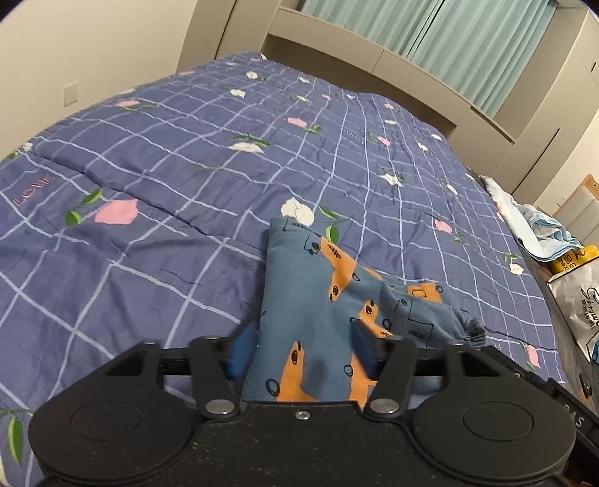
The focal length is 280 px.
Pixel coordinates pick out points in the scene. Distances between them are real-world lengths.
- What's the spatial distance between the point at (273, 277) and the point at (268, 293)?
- 1.6 cm
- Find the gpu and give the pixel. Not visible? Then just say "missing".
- missing
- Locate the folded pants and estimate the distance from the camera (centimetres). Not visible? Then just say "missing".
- (330, 300), 22.3 cm
